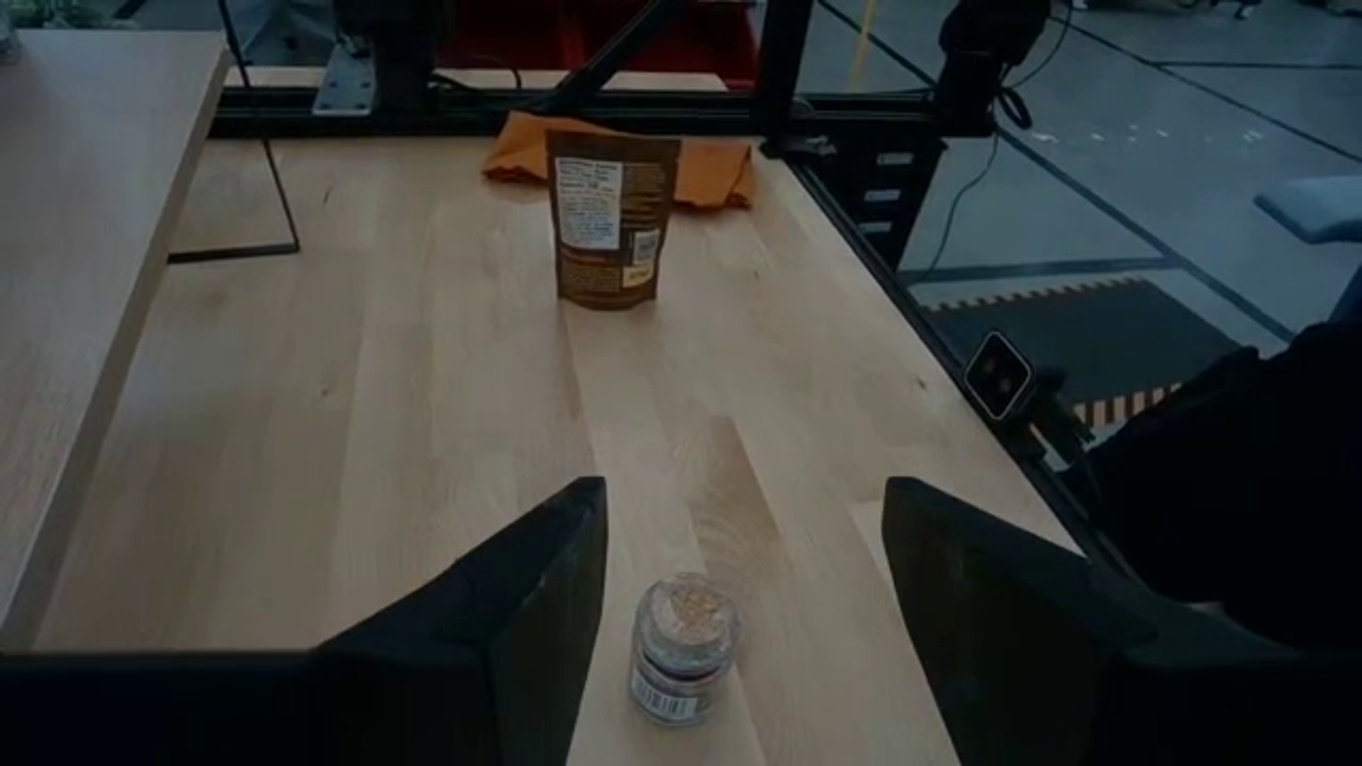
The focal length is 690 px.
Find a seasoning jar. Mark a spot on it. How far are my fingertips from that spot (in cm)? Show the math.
Where the fingertips would meet: pixel (749, 510), depth ≈ 11.0 cm
Seasoning jar: pixel (688, 626), depth ≈ 25.3 cm
Forward = object depth - fingertip depth = 25.3 - 11.0 = 14.3 cm
Right of the fingertips ≈ -0.9 cm
Down from the fingertips ≈ 6.8 cm
Total distance = √(forward² + right² + down²) = √(14.3² + (-0.9)² + 6.8²) = 15.9 cm
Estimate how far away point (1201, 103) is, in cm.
355.3
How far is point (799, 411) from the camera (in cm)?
43.0
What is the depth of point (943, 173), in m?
2.582
